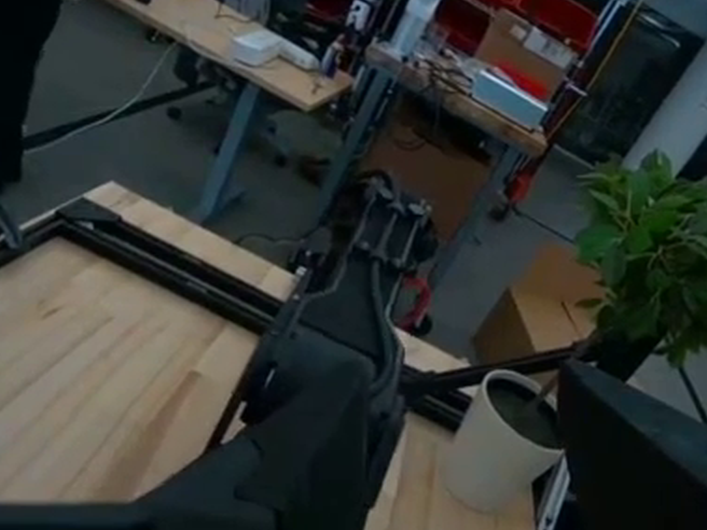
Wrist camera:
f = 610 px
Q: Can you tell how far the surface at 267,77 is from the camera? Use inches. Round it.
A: 84
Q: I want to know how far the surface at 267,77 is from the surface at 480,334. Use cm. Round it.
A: 149
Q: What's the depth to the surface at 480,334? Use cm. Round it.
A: 282
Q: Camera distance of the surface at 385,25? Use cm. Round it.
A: 233
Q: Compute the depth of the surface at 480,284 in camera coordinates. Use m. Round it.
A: 3.40
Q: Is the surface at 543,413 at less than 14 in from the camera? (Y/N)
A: N.
